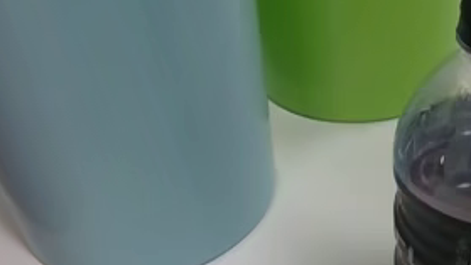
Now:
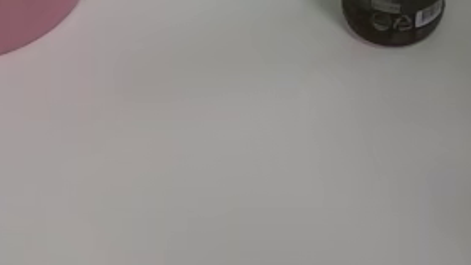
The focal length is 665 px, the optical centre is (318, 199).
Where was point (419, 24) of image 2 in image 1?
out of view
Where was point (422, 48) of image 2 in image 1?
out of view
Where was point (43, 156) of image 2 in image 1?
out of view
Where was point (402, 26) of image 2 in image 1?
out of view
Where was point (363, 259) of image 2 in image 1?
out of view
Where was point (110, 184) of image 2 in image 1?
out of view
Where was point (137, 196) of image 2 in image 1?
out of view
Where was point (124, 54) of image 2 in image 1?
out of view
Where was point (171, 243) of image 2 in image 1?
out of view
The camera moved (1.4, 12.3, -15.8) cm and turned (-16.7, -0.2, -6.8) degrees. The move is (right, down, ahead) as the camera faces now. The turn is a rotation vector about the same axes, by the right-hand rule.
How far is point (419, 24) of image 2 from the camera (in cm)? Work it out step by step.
In image 1: out of view, so can't triangulate
Depth by eye ≈ 42.3 cm
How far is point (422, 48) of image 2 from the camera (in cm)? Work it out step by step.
In image 1: out of view, so can't triangulate
Depth by eye ≈ 43.8 cm
